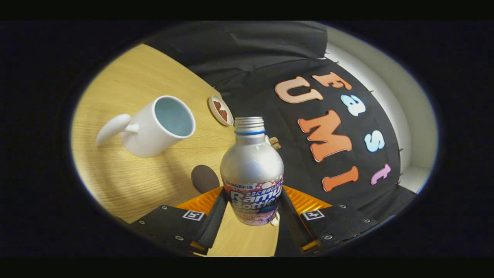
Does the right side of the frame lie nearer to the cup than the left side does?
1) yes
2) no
2)
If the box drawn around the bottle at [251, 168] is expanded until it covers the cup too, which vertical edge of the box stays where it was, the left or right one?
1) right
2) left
1)
